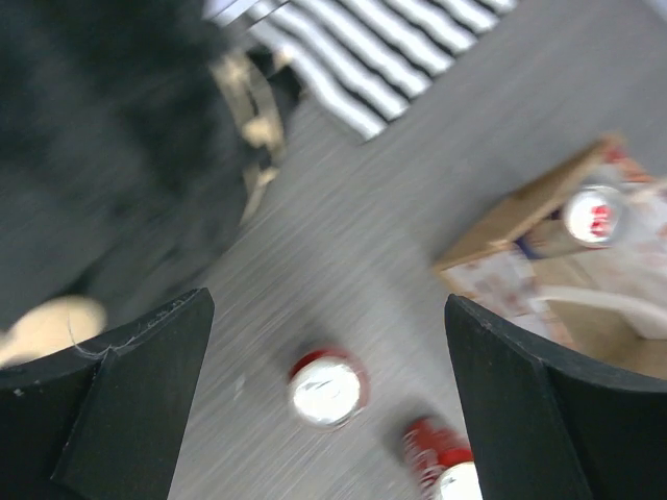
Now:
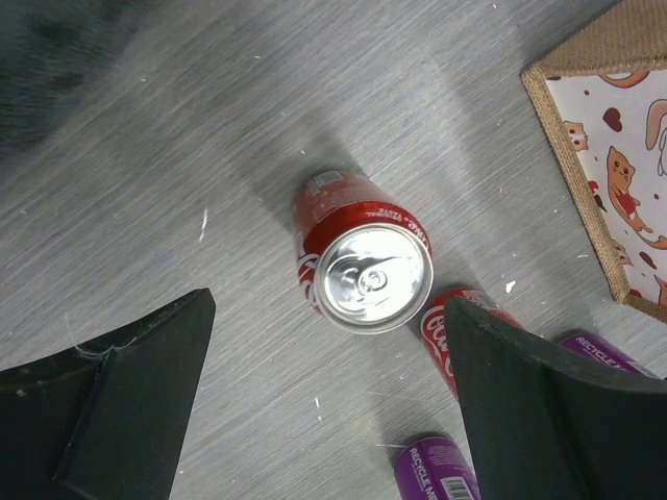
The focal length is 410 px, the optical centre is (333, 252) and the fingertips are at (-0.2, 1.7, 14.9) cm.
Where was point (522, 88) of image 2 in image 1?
[434, 275]
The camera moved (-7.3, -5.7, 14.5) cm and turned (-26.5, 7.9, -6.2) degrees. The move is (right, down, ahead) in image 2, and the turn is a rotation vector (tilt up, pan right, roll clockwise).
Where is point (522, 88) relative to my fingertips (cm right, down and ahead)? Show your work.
Same point in image 1: (434, 275)
Lens distortion: small
Corrected for the turn = (434, 275) rotated by (26.5, -7.9, 6.2) degrees = (388, 86)
Disparity in x = 388 - 522 = -134 px
Pixels from centre = 388 - 333 = 55 px
Depth = (focal length · move right - pixels from centre · move ahead) / disparity = (410 · (-7.3) - 55 · 14.5) / (-134) = (-2993 - 797.5) / (-134) = -3790.5 / (-134) = 28.3 cm
Right of the camera ≈ 13.3 cm
Down from the camera ≈ -11.5 cm
Offset = (right, down, depth) - fingertips = (13.3, -11.5, 28.3) - (-0.2, 1.7, 14.9) = (13.5, -13.2, 13.4) cm
If I closed now, would that point be between the fingertips? no
